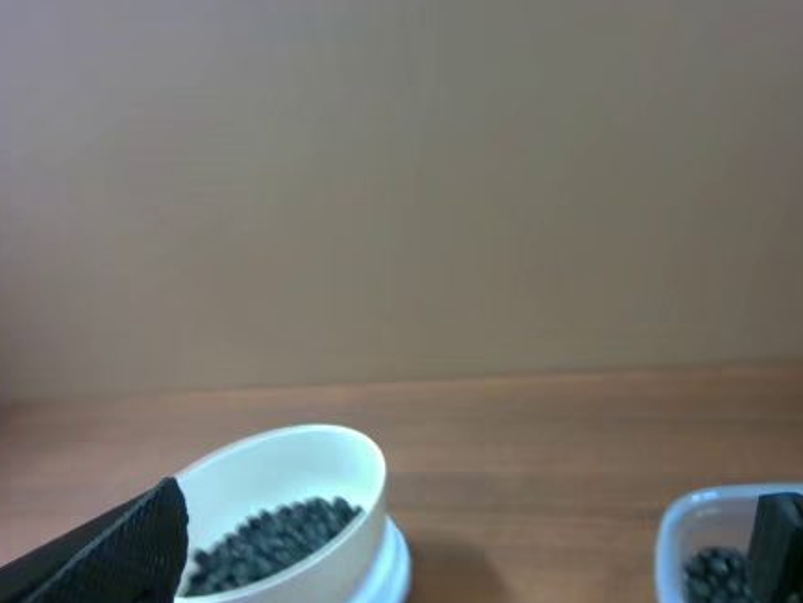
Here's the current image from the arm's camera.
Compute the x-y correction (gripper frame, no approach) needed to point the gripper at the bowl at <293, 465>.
Left: 14.5 cm and down: 23.5 cm.
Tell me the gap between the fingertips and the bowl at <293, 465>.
Around 40.3 cm.
